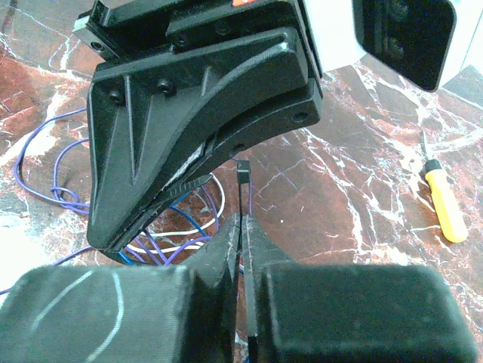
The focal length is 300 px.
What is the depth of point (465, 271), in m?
0.25
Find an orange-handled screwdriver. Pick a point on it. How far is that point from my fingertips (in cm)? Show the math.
Where the fingertips would meet: pixel (232, 219), depth ≈ 14.9 cm
Orange-handled screwdriver: pixel (445, 200), depth ≈ 27.5 cm
Forward = object depth - fingertip depth = 27.5 - 14.9 = 12.6 cm
Right of the fingertips ≈ 19.5 cm
Down from the fingertips ≈ -0.2 cm
Straight-line distance = sqrt(forward^2 + right^2 + down^2) = sqrt(12.6^2 + 19.5^2 + (-0.2)^2) = 23.2 cm
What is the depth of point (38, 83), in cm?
24.1
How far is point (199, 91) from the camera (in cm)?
12.8
